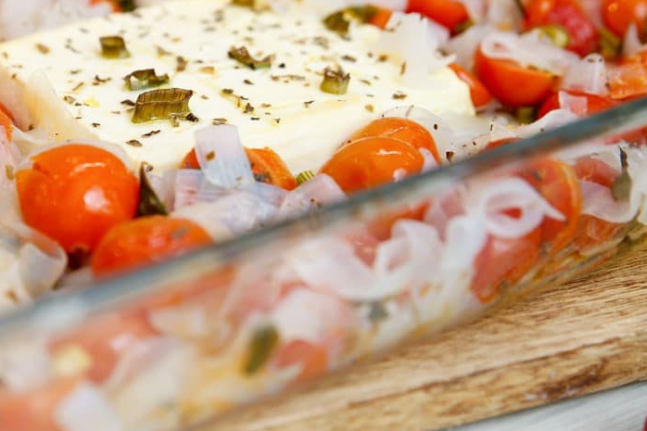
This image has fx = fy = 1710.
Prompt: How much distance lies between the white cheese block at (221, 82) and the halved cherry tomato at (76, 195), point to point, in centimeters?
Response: around 7.3cm

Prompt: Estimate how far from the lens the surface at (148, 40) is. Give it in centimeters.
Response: around 44.1cm

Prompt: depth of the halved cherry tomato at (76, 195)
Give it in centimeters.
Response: around 35.8cm

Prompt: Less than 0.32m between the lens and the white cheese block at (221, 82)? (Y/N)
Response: N

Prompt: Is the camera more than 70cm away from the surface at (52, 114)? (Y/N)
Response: N

